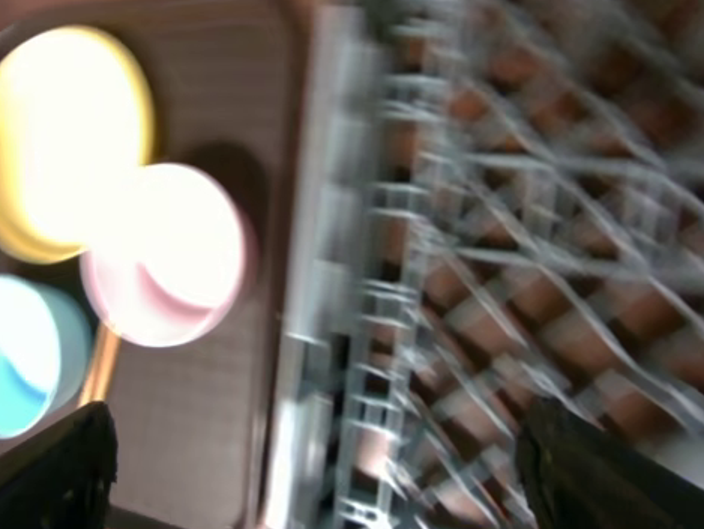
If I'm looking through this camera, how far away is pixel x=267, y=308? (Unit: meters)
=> The depth is 0.34 m.
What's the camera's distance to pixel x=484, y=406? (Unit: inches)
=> The depth is 12 in.
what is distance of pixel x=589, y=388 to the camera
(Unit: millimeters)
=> Estimated at 284 mm.
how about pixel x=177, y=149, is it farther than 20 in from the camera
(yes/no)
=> no
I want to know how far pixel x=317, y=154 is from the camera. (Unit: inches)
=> About 9 in.
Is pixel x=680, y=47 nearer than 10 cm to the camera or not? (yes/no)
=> no
